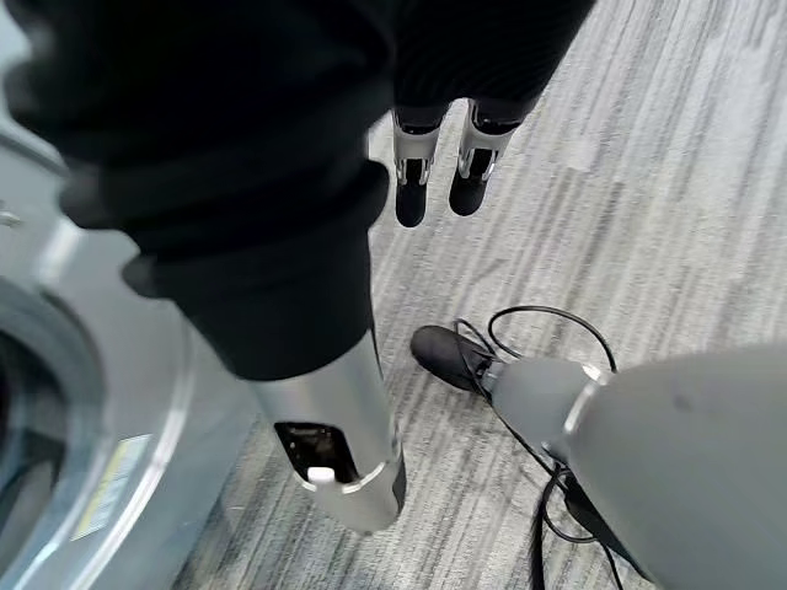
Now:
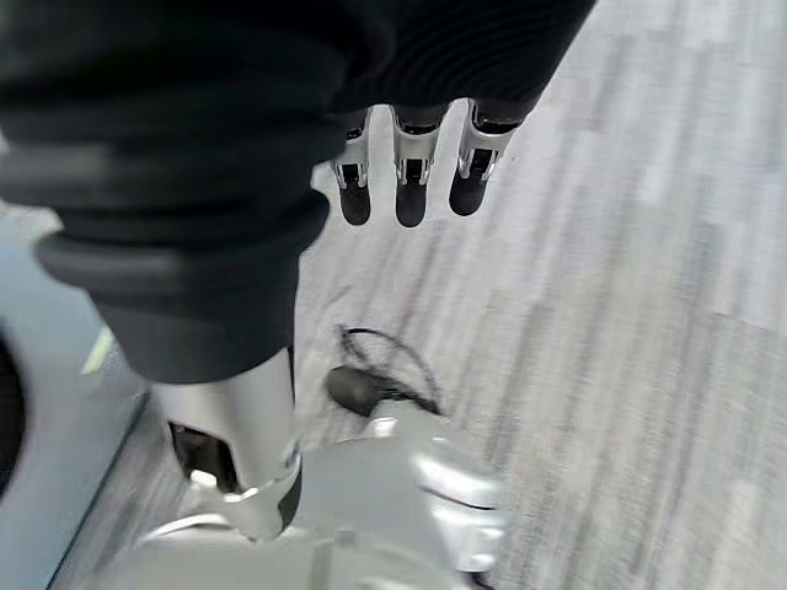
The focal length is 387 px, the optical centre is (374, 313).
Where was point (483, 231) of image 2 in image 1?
[672, 193]
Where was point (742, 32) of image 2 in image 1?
out of view
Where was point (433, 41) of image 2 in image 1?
on the gripper
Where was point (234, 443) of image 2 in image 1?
on the gripper
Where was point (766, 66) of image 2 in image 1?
out of view
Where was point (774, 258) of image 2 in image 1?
out of view
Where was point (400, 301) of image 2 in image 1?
[567, 279]
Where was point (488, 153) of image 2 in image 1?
on the gripper
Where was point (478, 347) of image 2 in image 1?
[671, 335]
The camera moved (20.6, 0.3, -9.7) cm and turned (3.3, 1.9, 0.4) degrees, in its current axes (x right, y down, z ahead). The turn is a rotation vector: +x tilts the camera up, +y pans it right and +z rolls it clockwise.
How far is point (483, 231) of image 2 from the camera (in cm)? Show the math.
Same point in image 1: (672, 193)
Lens distortion: small
Corrected for the turn = (672, 193) rotated by (-3.3, -1.9, -0.4) degrees = (647, 218)
Shift in x = 647 - 483 = 164 px
Pixels from centre = 647 - 374 = 273 px
Depth = (focal length * move right - pixels from centre * move ahead) / shift = (387 * 20.6 - 273 * (-9.7)) / 164 = (7972.2 - (-2648.1)) / 164 = 10620.3 / 164 = 64.8 cm
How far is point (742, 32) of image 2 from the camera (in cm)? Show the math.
Same point in image 1: out of view, so can't triangulate
Estimated depth: about 68.5 cm
